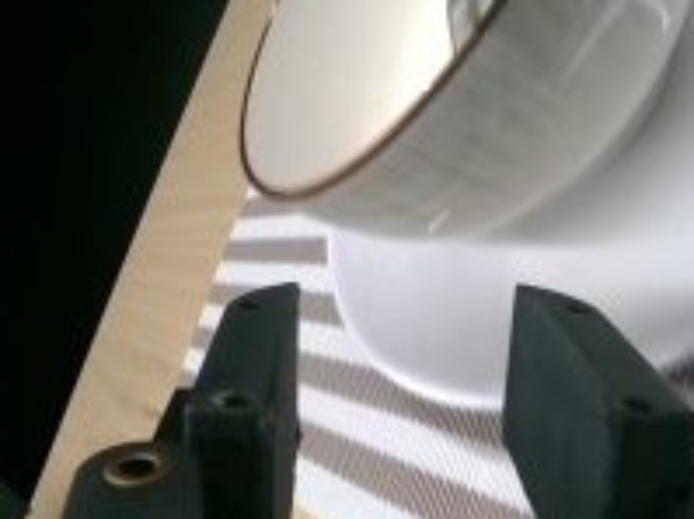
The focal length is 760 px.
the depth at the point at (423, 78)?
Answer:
I'd estimate 8.5 in.
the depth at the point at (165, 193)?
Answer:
I'd estimate 20.4 in.
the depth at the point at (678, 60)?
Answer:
I'd estimate 6.8 in.
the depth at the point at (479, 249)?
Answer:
I'd estimate 8.0 in.
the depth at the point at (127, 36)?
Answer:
I'd estimate 43.2 in.
